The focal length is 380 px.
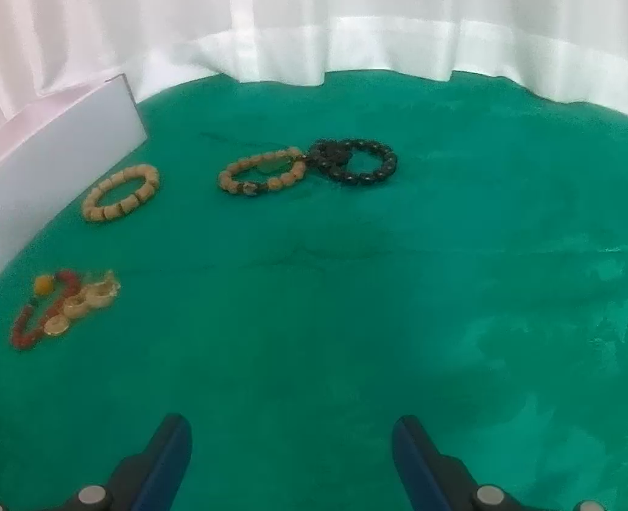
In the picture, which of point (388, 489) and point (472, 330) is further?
point (472, 330)

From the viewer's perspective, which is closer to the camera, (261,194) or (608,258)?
(608,258)

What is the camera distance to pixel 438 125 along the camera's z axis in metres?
0.358

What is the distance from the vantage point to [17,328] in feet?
0.754

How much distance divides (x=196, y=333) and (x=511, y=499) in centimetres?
18.7

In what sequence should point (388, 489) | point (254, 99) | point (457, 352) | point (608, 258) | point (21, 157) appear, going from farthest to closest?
1. point (254, 99)
2. point (21, 157)
3. point (608, 258)
4. point (457, 352)
5. point (388, 489)

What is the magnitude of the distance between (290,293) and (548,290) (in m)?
0.162

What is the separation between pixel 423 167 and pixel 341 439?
232 millimetres

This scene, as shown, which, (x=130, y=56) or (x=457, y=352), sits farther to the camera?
(x=130, y=56)

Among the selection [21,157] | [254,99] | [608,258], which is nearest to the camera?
[608,258]

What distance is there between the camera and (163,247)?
10.76 inches

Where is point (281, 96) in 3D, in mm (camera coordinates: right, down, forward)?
(-41, -215, 468)

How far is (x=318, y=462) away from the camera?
5.80 inches

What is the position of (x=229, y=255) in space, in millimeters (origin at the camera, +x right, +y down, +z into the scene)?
(-58, 0, 254)

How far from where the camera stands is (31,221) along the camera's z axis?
326 millimetres

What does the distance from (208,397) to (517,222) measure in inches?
9.28

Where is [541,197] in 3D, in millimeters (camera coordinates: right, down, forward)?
(184, -54, 262)

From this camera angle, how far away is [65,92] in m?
0.429

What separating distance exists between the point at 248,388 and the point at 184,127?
383 mm

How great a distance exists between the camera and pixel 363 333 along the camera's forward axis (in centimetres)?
19.5

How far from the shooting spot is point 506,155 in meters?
0.308

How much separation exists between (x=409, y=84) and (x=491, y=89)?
11.2cm

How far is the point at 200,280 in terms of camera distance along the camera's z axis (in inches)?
9.46
